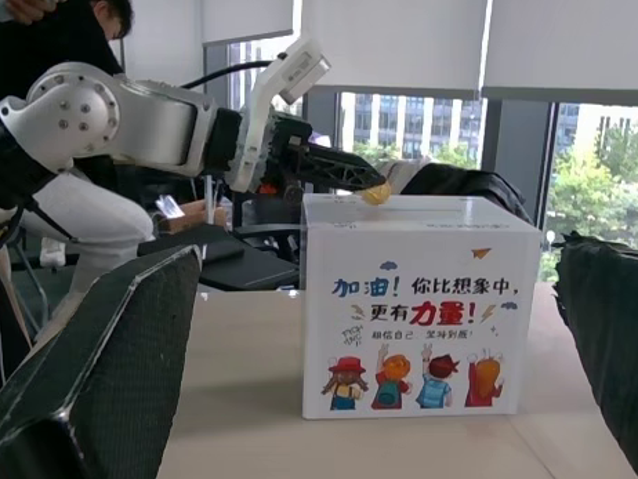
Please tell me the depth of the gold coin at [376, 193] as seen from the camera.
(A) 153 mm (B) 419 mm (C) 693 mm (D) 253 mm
B
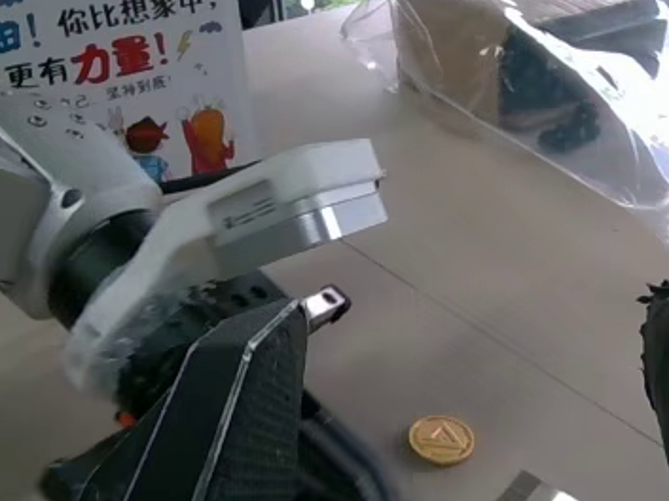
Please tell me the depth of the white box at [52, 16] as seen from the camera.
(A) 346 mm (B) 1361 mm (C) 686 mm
A
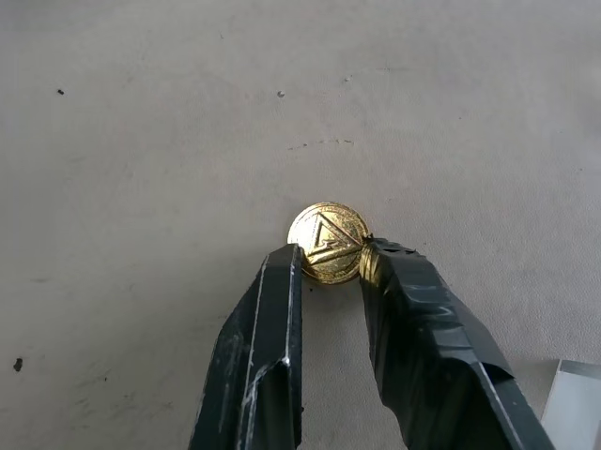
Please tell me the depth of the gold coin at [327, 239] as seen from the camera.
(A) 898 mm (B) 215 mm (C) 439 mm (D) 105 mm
D
